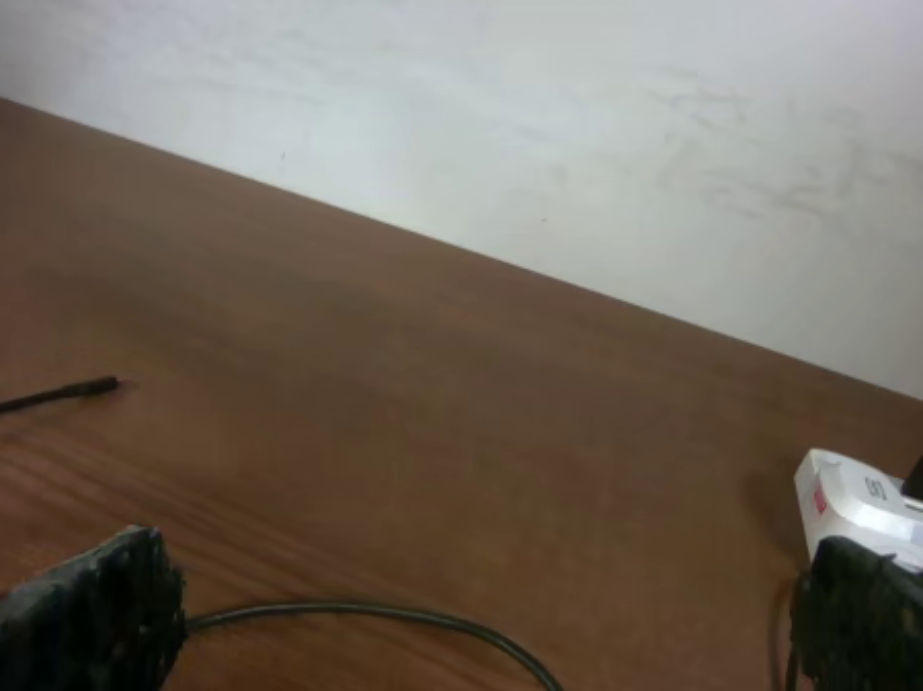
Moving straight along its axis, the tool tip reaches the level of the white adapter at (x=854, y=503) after 196 mm.
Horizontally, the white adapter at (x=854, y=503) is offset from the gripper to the right.
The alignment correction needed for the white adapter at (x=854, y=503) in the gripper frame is 181 mm right and 153 mm down.
